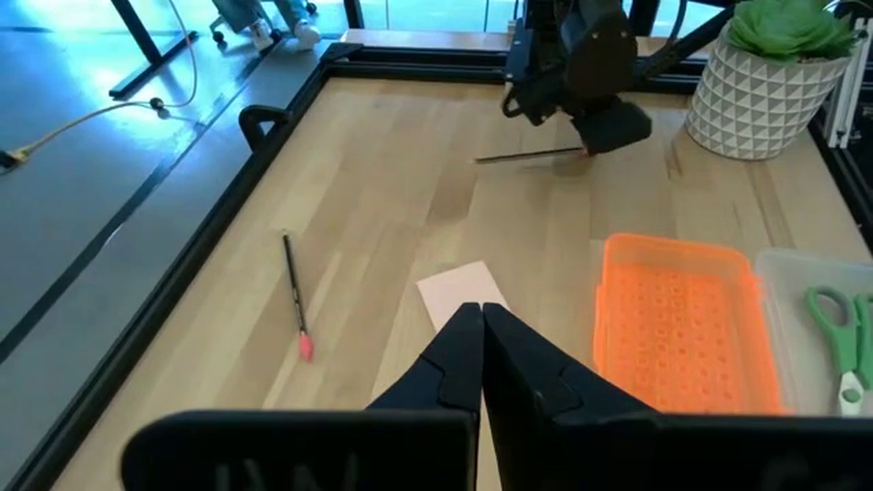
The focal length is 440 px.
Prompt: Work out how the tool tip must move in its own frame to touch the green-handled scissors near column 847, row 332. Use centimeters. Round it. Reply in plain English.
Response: The TCP reaches the green-handled scissors near column 847, row 332 after a tool-frame translation of 35 cm to the right, 14 cm down and 24 cm forward.

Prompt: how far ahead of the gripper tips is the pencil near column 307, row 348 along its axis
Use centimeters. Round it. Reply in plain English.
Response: Depth-wise, along the approach, the pencil near column 307, row 348 lies in front of the fingers by 27 cm.

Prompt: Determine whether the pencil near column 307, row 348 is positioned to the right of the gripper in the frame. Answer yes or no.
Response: no

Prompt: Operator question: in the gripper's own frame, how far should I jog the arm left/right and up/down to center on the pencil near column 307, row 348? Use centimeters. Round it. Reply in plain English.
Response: The in-plane displacement from the gripper axis to the pencil near column 307, row 348 amounts to 14 cm to the left and 18 cm down.

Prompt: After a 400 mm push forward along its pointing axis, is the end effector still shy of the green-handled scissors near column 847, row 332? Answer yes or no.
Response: no

